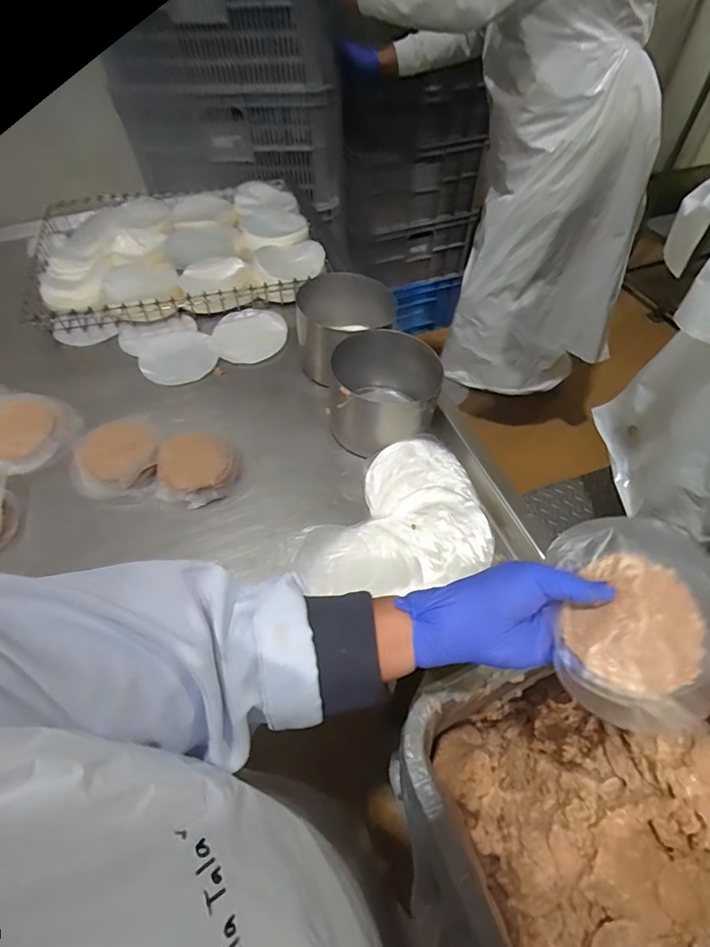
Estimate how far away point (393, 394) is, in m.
0.57
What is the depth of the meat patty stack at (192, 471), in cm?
59.9
